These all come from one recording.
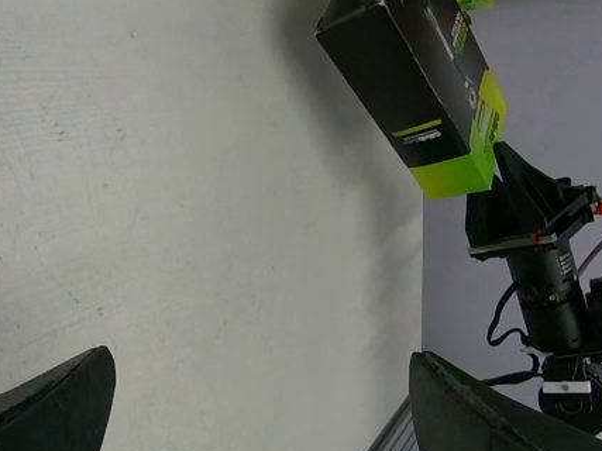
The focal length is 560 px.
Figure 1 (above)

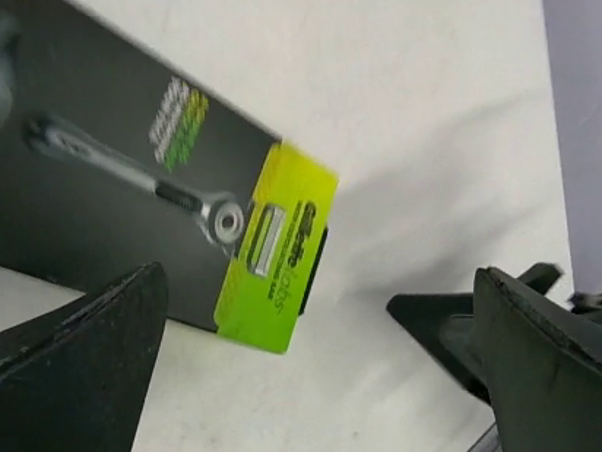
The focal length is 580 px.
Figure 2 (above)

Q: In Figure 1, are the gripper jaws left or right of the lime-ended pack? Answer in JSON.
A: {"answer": "left"}
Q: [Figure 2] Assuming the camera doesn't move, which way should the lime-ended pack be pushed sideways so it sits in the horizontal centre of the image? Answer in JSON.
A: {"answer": "right"}
